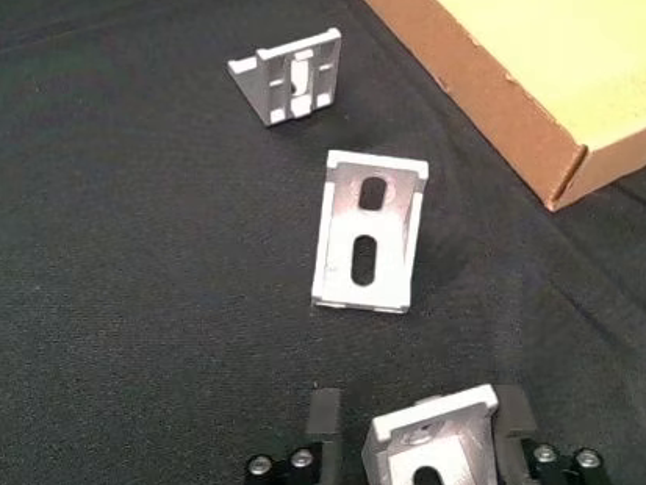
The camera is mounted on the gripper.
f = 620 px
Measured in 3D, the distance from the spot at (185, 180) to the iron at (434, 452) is 14.4 cm.
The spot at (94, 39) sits 28.8 cm from the camera.
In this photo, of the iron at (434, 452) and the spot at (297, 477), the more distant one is the iron at (434, 452).
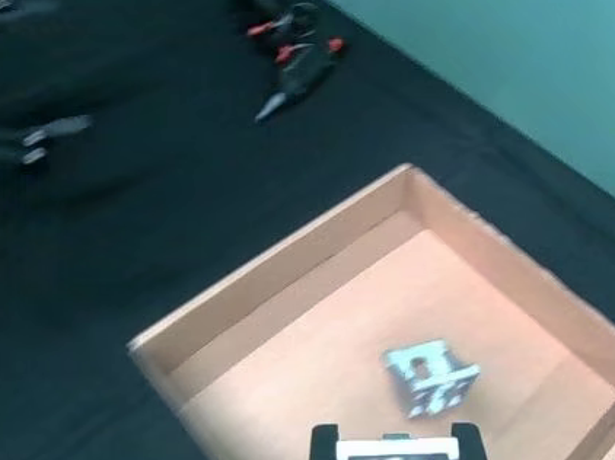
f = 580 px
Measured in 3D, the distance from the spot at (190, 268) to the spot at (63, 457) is 12.7 cm.
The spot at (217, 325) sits 33.1 cm from the camera.
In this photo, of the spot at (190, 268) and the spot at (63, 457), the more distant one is the spot at (190, 268).
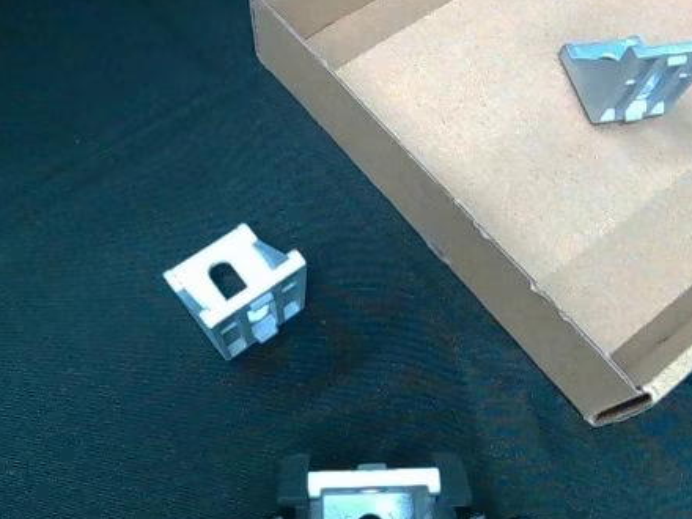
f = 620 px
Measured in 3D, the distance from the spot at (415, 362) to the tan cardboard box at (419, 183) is 6.2 cm.
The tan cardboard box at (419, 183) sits 21.3 cm from the camera.
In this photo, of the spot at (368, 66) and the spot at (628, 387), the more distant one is the spot at (368, 66).
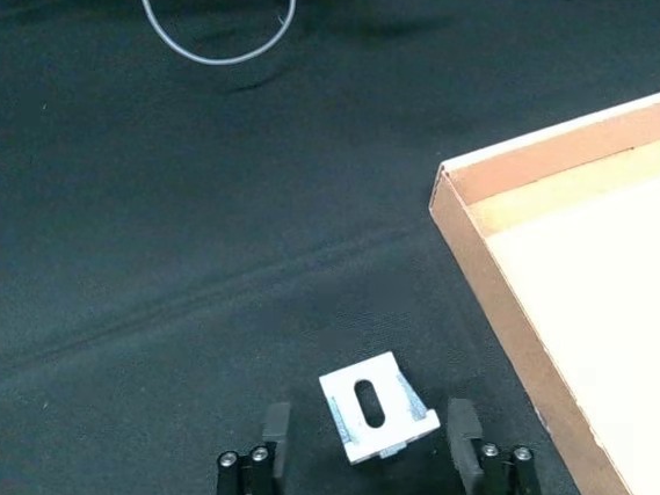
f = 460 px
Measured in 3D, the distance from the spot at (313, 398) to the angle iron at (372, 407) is 2.7 cm.
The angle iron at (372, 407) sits 20.0 cm from the camera.
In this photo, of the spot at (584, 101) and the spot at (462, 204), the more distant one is the spot at (584, 101).
